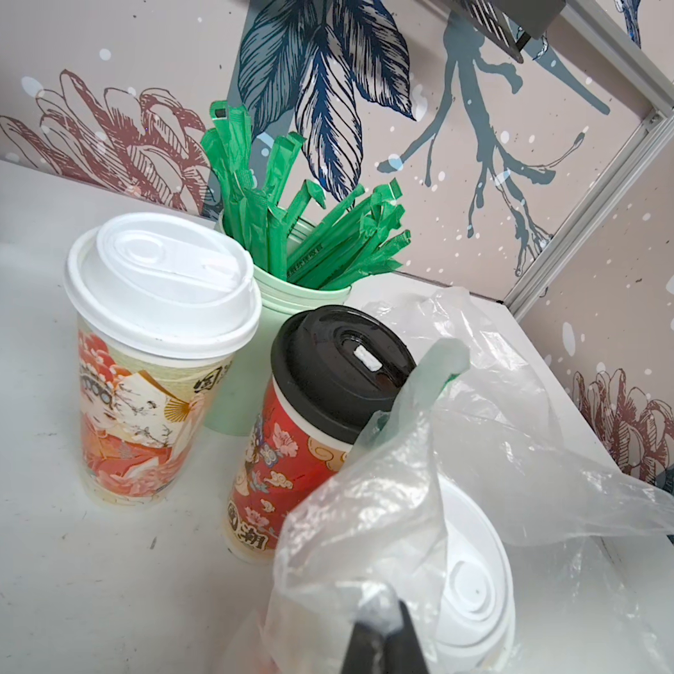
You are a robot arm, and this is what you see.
1. Which way is the black lid at <328, 380>, left or right of the gripper jaws?
Left.
2. How far forward must the end effector still travel before its fingertips draw even with the black lid at <328, 380>?
Roughly 4.9 inches.
